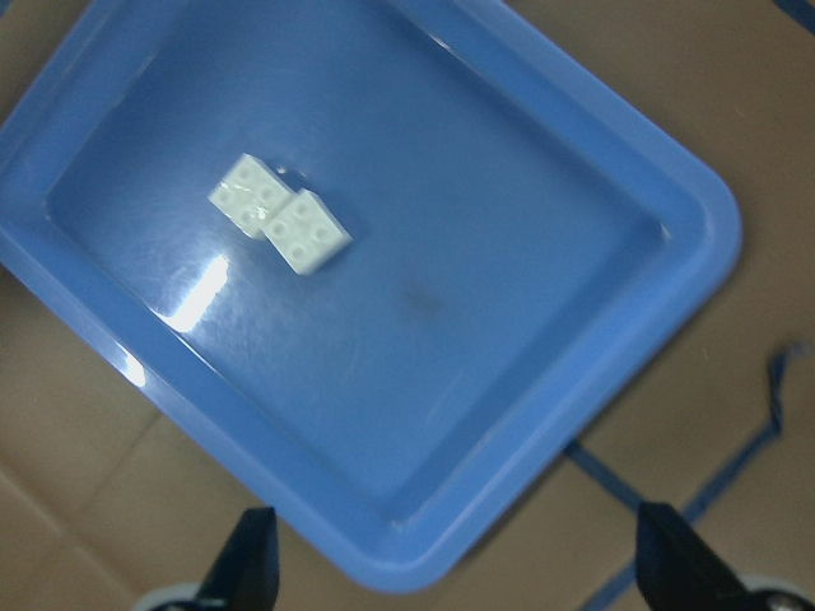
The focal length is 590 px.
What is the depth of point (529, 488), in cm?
31.8
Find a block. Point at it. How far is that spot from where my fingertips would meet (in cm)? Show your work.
Where the fingertips would meet: at (453, 518), depth: about 16.0 cm
Block: at (303, 232), depth: about 30.9 cm
Ahead = object depth - fingertip depth = 30.9 - 16.0 = 14.9 cm
Right of the fingertips: about -6.7 cm
Down from the fingertips: about -9.6 cm
Total distance = sqrt(ahead^2 + right^2 + down^2) = sqrt(14.9^2 + (-6.7)^2 + (-9.6)^2) = 18.9 cm
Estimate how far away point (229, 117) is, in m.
0.333
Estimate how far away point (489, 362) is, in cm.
31.8
